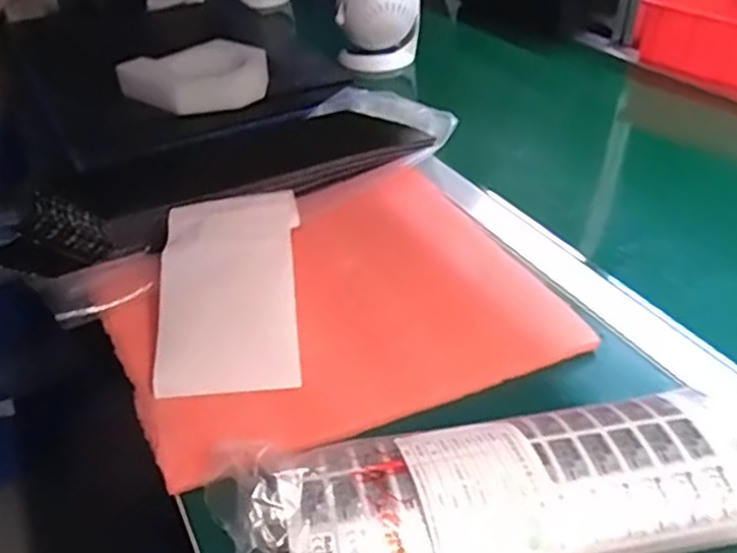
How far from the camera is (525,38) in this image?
131.2 centimetres

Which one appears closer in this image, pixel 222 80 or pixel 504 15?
pixel 222 80

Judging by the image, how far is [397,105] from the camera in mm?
778

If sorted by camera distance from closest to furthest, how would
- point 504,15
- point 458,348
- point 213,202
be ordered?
point 458,348
point 213,202
point 504,15

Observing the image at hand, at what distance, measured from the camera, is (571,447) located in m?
0.424

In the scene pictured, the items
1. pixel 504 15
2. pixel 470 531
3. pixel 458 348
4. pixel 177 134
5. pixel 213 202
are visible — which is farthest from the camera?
pixel 504 15

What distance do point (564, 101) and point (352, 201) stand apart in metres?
0.792

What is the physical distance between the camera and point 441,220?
2.198 feet

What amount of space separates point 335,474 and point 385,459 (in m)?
0.032

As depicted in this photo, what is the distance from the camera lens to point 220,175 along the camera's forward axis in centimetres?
83.9

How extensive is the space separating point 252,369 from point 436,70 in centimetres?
95.7

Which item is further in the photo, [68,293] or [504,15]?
[504,15]

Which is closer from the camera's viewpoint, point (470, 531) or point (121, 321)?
point (470, 531)

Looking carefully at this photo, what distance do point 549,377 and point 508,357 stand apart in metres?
0.032

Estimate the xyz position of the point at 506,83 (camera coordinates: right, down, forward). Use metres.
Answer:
(0.259, -0.362, 1.330)

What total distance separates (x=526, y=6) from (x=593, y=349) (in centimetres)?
93.9

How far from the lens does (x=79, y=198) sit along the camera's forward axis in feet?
2.359

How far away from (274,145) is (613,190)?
64.8cm

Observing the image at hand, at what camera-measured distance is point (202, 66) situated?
827 mm

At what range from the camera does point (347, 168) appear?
705mm

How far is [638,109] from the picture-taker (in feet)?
3.625

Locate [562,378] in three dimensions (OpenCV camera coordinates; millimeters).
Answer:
(140, 74, 513)

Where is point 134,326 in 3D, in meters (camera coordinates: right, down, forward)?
(-0.193, 0.042, 0.565)
